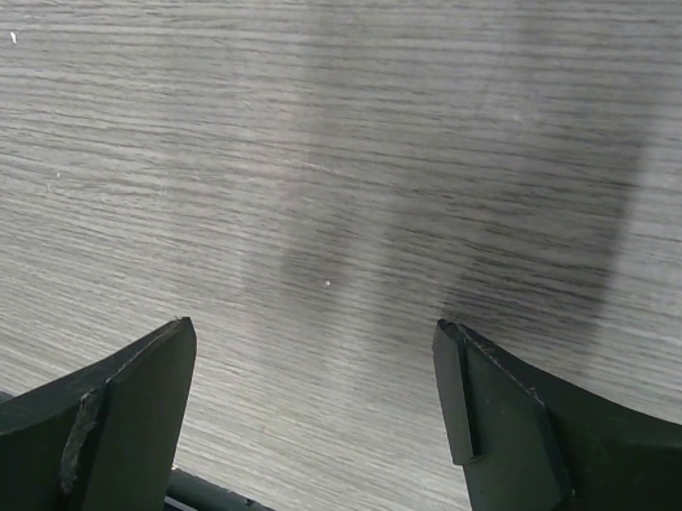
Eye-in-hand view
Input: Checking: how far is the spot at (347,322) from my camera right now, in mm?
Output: 165 millimetres.
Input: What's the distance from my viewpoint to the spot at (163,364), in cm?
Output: 12.0 centimetres.
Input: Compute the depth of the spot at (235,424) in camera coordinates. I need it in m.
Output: 0.199 metres.
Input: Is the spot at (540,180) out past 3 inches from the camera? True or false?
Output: True.
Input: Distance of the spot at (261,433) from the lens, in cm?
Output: 19.5 centimetres.
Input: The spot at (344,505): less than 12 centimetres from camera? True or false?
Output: False.
